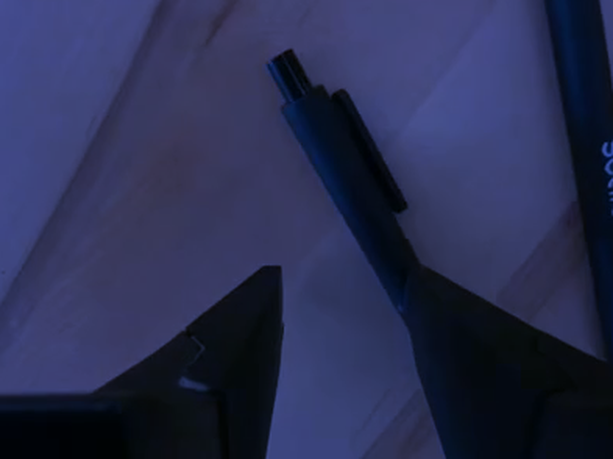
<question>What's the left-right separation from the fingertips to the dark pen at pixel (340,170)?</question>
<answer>2 millimeters to the left</answer>
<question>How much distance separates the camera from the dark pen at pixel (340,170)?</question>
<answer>105 millimeters</answer>
